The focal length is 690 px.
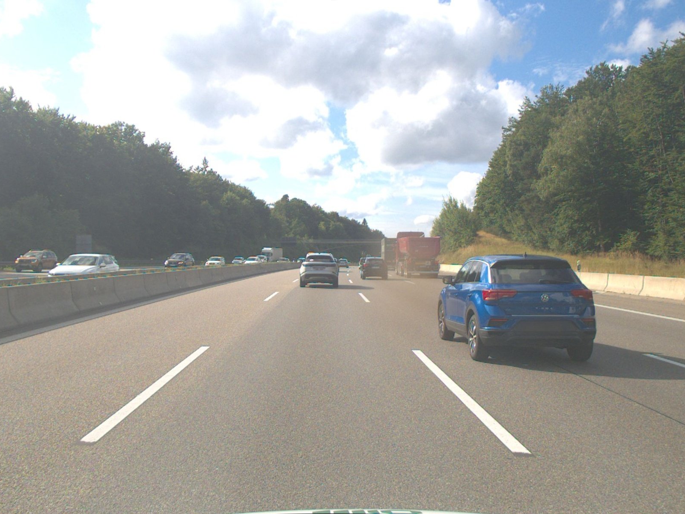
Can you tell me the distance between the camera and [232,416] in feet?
21.7

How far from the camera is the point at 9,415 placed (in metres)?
6.52

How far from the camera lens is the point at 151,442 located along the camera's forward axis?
571 cm

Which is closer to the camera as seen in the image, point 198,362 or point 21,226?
point 198,362

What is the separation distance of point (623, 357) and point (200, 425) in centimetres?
721

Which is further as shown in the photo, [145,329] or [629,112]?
[629,112]

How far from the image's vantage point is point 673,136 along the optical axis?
67.4m

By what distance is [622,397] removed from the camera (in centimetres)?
777

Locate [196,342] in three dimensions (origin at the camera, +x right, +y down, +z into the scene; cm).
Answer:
(-257, 143, 1214)

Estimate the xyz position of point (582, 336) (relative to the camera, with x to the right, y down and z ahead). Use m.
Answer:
(2.99, 0.95, 8.65)

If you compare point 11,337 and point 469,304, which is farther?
point 11,337

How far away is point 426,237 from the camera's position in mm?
51713

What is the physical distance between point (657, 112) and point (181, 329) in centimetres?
6325

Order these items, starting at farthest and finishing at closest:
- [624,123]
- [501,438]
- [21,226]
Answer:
[624,123], [21,226], [501,438]

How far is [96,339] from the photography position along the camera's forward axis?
41.2 feet

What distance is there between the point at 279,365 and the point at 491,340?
300 cm

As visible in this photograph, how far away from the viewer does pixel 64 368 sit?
9338 mm

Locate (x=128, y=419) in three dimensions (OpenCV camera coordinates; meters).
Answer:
(-2.02, 1.47, 6.51)

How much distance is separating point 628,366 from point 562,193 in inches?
2804

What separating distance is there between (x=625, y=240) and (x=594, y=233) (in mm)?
6995

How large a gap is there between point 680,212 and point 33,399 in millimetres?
64326

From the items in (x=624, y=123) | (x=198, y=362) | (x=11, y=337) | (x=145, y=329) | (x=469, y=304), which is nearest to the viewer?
(x=198, y=362)

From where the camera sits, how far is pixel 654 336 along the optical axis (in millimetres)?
13826
